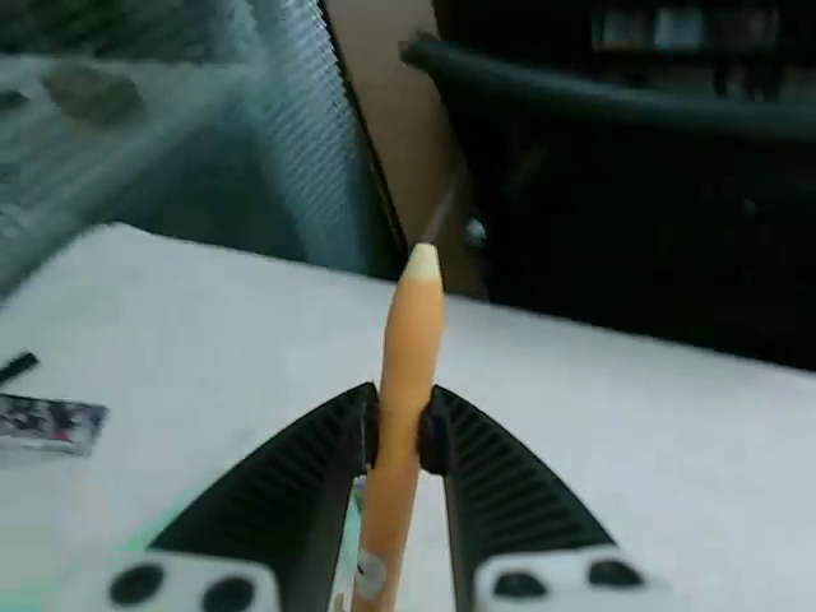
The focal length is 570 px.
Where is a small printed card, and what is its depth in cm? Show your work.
Position in the image: (51, 422)
Opposite edges: (48, 450), (54, 399)
Apparent span = √((54 - 48)² + (450 - 399)²) = 51 px
True span ≈ 4.3 cm
Depth = focal length × true span / apparent span = 570 × 4.3 / 51 = 48.1 cm
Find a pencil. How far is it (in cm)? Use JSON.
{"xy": [406, 369], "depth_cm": 13.4}
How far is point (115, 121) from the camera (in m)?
0.76
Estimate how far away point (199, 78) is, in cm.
86.8
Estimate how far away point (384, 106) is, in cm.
112.3
